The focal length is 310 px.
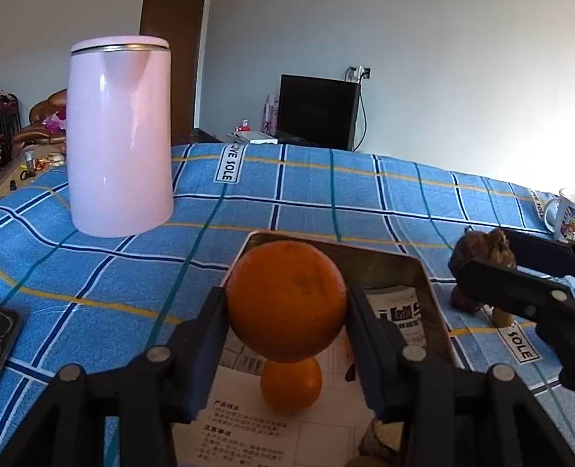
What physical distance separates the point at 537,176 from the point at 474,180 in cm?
85.0

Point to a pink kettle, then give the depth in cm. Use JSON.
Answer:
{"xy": [120, 136], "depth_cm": 27.0}

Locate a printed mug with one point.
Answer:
(572, 212)

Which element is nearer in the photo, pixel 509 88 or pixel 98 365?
pixel 98 365

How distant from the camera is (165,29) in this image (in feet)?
10.791

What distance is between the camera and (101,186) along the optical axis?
28.3 centimetres

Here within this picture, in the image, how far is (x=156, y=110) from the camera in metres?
0.294

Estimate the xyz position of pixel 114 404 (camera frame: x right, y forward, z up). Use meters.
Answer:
(-0.045, 0.064, -0.046)

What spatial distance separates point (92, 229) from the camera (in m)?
0.299

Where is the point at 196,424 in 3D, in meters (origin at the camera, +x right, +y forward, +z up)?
(-0.050, 0.144, -0.107)

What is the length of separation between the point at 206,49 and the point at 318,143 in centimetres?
298.1

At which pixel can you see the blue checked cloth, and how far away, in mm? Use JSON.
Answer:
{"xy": [346, 194], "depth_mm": 448}

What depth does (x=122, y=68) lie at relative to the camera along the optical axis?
23.5 centimetres

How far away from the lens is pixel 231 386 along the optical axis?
0.568 ft

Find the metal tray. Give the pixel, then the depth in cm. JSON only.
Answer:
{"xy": [417, 275], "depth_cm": 24.3}

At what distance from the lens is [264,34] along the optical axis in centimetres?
243.4

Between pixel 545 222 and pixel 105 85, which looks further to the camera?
pixel 545 222

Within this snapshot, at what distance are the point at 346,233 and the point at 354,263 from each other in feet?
0.382

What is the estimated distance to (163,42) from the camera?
10.48 inches

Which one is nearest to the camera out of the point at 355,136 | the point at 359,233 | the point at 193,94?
the point at 359,233

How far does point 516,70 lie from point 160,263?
4.795 ft
